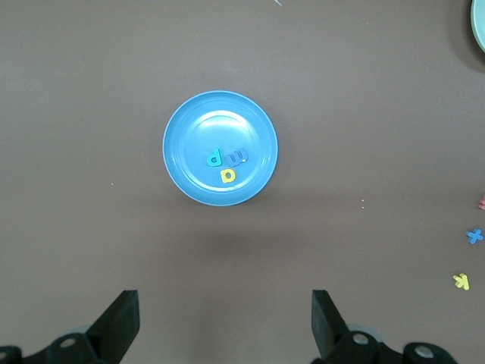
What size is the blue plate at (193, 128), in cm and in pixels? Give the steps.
Actual size ≈ 19.7 cm
Edge pixels: (220, 90), (220, 205)
Size in pixels = 205 - 90 = 115 px
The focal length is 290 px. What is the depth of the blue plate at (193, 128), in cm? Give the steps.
Distance from the camera = focal length × actual size / size in pixels = 290 × 19.7 / 115 = 49.7 cm
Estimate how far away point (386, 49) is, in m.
0.495
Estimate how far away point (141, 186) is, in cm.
53.9
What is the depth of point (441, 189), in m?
0.539
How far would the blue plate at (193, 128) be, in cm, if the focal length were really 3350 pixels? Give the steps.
Distance from the camera = focal length × actual size / size in pixels = 3350 × 19.7 / 115 = 573.9 cm
